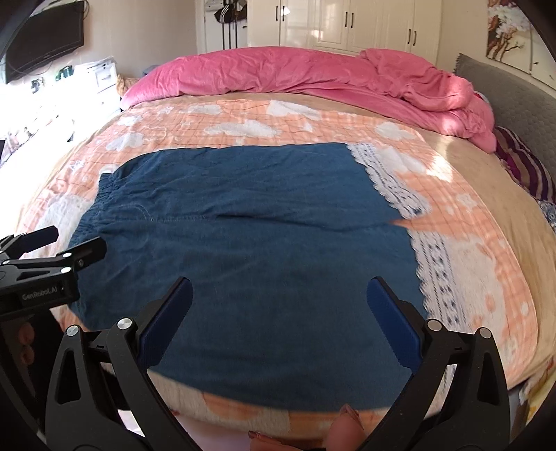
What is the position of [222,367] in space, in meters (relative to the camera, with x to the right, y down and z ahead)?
(-0.044, 0.118, 0.137)

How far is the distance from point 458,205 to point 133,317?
0.50 meters

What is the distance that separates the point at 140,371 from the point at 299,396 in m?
0.14

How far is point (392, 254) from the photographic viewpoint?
21.1cm

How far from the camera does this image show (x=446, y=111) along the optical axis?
549 millimetres

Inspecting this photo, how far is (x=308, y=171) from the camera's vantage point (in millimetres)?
318

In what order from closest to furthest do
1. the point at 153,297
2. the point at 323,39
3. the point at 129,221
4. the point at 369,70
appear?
the point at 153,297, the point at 129,221, the point at 369,70, the point at 323,39

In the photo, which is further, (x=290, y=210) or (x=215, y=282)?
(x=290, y=210)

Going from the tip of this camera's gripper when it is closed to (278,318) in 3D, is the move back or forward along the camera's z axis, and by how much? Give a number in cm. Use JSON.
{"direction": "forward", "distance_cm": 3.9}

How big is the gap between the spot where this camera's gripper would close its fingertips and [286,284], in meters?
0.07

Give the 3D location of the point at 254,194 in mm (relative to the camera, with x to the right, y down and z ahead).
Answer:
(-28, -32, 262)

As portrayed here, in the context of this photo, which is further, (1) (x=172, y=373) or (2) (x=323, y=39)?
(2) (x=323, y=39)

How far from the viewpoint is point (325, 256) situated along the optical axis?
211 mm

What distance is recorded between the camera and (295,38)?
1.86 metres

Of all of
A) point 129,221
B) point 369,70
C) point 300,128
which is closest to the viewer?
point 129,221

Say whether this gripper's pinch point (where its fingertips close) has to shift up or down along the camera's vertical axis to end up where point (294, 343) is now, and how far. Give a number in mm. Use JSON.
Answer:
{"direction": "down", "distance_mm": 64}

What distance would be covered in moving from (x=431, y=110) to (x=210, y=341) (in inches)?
35.51

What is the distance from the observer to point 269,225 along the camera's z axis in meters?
0.24

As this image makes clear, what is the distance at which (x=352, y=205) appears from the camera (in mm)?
264

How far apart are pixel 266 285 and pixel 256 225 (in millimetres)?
73

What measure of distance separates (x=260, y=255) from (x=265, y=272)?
0.067ft

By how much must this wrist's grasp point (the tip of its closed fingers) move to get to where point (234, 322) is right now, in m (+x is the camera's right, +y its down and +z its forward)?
(-0.038, 0.050, 0.035)

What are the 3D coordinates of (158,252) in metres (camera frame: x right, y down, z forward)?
(-0.130, 0.035, 0.205)

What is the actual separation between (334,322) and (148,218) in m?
0.24

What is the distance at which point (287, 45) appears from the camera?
6.400 feet

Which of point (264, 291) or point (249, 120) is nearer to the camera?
point (264, 291)

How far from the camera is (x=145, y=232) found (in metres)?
0.22
